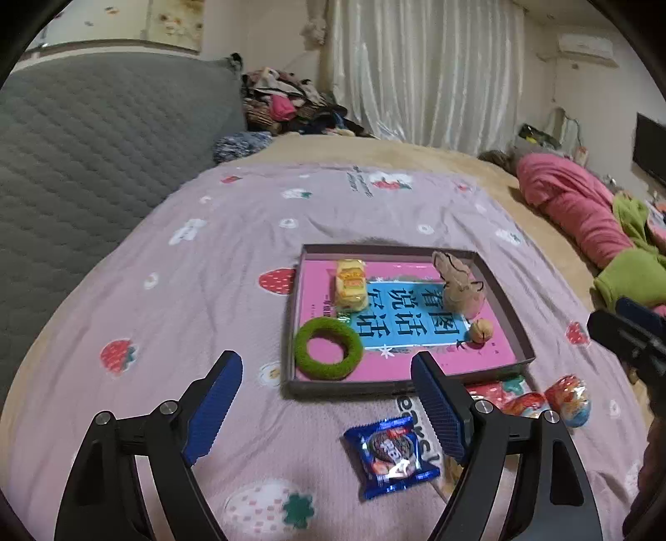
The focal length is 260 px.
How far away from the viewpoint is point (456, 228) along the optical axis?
49.7cm

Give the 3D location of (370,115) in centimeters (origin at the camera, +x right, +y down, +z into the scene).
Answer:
(37.5, -155.0, 195.6)

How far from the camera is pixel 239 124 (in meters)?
1.219

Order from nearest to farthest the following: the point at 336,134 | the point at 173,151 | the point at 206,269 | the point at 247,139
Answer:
1. the point at 206,269
2. the point at 173,151
3. the point at 247,139
4. the point at 336,134

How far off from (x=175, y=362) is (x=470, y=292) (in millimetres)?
380

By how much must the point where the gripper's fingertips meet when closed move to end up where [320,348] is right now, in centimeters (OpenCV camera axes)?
(-0.9, 3.9, 15.9)

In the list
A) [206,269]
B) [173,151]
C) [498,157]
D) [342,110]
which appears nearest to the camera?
[206,269]

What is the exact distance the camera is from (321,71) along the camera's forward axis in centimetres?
182.1

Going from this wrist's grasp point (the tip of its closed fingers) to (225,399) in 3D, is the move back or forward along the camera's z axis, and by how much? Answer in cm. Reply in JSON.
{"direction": "back", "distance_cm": 3.7}

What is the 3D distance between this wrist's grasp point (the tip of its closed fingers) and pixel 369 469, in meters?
0.131

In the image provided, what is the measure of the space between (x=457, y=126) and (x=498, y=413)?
293.1 centimetres

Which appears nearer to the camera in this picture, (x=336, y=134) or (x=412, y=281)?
(x=412, y=281)

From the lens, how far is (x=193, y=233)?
0.456m

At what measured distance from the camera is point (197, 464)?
0.170 metres

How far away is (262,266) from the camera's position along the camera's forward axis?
1.295 ft

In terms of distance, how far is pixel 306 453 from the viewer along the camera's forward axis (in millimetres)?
198

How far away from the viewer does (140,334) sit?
27.0 cm

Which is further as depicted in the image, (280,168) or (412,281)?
(280,168)

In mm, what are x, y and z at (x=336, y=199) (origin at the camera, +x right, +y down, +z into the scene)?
(17, -199, 577)

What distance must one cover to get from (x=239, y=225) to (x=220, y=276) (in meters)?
0.149

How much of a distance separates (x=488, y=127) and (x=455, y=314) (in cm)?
296.3

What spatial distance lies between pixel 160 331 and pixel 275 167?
661mm

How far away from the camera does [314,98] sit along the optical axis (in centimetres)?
153.8

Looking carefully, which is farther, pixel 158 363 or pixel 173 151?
pixel 173 151

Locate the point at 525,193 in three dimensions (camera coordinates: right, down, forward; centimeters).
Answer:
(74.3, -34.7, 71.7)

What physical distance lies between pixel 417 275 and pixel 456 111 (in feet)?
8.646

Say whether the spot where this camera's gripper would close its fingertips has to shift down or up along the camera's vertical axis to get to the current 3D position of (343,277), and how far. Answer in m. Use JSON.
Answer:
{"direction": "up", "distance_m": 0.045}
